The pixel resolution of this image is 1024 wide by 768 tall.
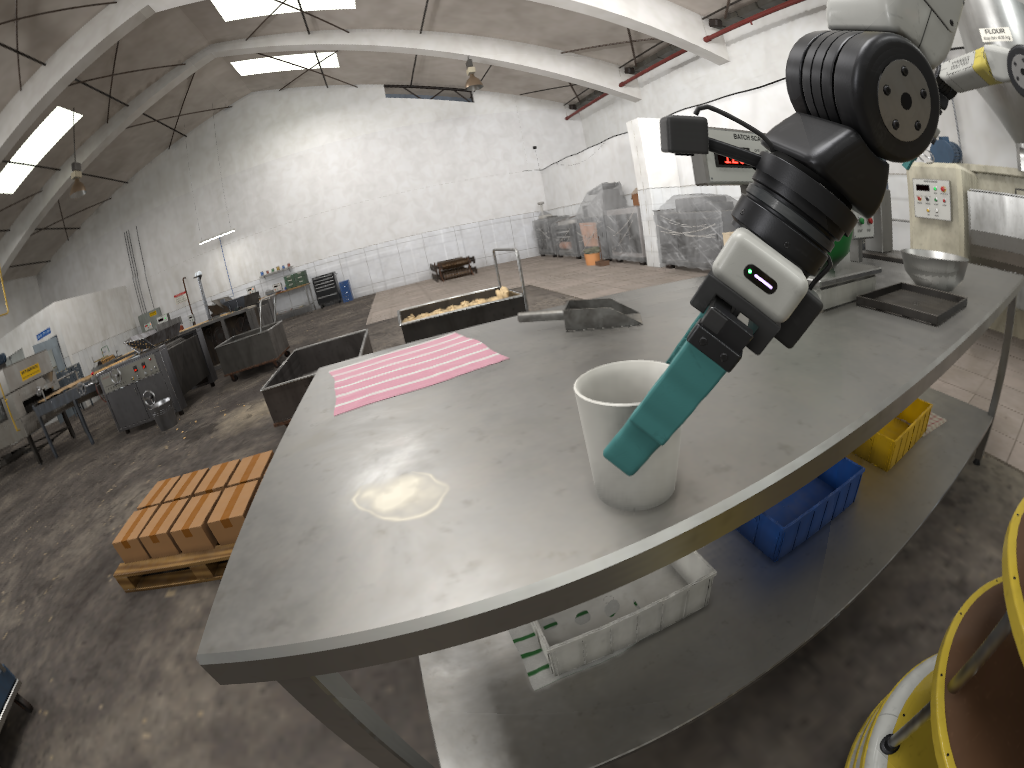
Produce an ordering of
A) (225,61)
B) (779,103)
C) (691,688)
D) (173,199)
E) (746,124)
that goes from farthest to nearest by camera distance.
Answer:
(173,199), (225,61), (779,103), (691,688), (746,124)

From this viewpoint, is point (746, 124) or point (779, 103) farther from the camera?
point (779, 103)

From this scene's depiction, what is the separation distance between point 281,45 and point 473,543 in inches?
429.99

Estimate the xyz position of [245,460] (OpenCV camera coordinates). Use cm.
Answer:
(-145.2, 41.7, 194.4)

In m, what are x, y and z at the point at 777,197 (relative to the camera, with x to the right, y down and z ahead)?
(0.140, -0.098, 0.175)

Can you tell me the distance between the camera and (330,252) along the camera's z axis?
11.287 meters

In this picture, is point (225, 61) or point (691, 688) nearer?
point (691, 688)

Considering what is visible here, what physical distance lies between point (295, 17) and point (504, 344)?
1002.9cm

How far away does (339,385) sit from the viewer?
74.9 cm

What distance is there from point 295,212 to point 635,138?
963.2 cm

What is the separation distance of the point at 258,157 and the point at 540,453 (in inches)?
542.92

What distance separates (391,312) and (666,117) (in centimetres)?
769.3

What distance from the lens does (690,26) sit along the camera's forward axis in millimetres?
5387

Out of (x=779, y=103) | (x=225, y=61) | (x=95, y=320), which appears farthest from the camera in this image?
(x=95, y=320)

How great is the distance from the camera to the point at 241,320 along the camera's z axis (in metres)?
6.052

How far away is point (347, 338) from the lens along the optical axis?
3827 mm

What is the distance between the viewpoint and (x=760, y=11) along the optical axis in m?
4.453

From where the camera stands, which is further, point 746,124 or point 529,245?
point 529,245

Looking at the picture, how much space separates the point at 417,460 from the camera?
1.447 ft

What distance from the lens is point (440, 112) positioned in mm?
10831

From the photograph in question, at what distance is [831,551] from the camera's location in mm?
798

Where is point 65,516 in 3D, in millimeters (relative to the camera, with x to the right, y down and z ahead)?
(-3823, 1135, 1981)

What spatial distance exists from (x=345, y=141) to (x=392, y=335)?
29.003 ft
